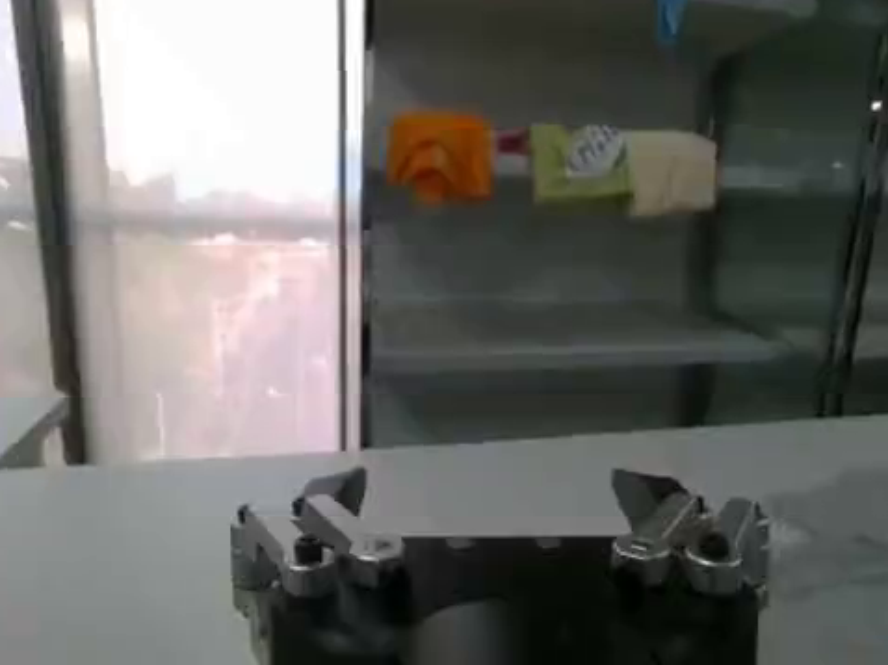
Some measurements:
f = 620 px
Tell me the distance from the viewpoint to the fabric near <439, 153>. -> about 104.5 cm
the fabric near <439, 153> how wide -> about 17.9 cm
